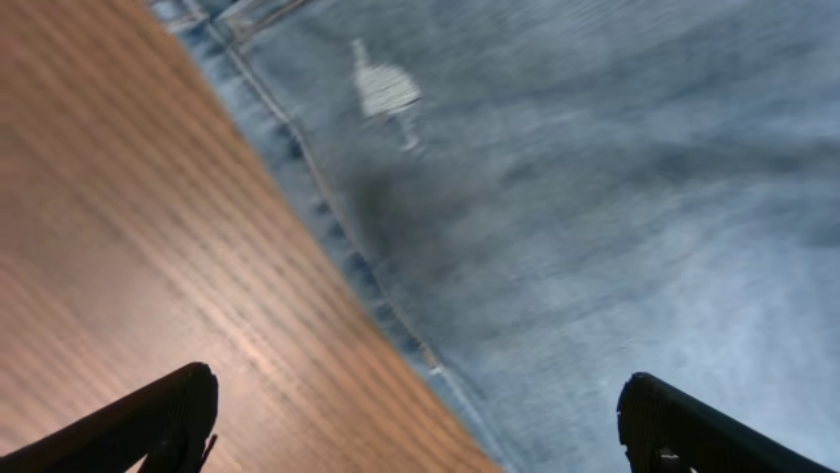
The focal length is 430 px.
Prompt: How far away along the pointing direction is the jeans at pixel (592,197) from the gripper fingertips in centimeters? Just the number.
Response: 8.4

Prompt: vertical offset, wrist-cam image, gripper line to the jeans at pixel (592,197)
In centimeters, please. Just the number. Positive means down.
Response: -1.4

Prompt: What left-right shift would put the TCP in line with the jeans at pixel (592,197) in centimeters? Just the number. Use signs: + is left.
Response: -6.7

